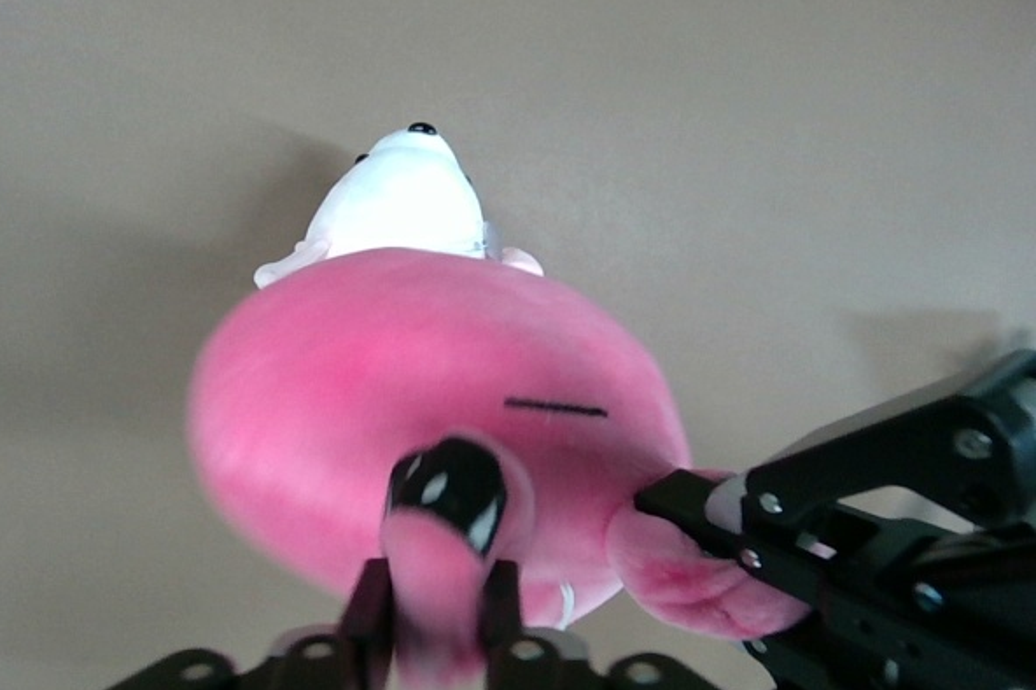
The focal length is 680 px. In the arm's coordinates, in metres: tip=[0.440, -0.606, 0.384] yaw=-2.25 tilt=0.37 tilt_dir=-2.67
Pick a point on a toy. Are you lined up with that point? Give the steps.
Toy: pixel (438, 412)
Spot straight below the gripper: (438, 624)
Offset right in the picture ≈ 0.013 m
Offset up in the picture ≈ 0.040 m
Picture right, in the arm's axes = (cos(yaw), sin(yaw)) = (cos(-2.25), sin(-2.25)) = (-0.628, -0.778)
Picture up, in the arm's axes = (-sin(yaw), cos(yaw)) = (0.778, -0.628)
Move = offset right * picture right + offset up * picture up = 0.013 * (-0.628, -0.778) + 0.040 * (0.778, -0.628) = (0.023, -0.035) m
Target = tip + move = (0.440, -0.606) + (0.023, -0.035) = (0.463, -0.641) m
Distance to move = sqrt(0.023^2 + (-0.035)^2) = 0.042 m
Lined up (within 0.02 m)? 0.042 >= 0.02, so no
